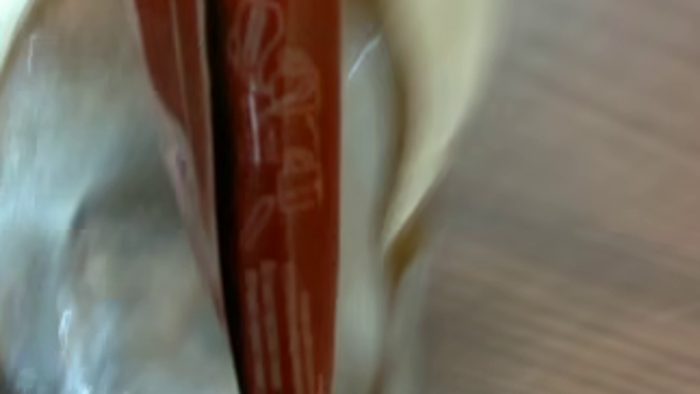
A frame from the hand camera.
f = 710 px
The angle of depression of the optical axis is 78°.
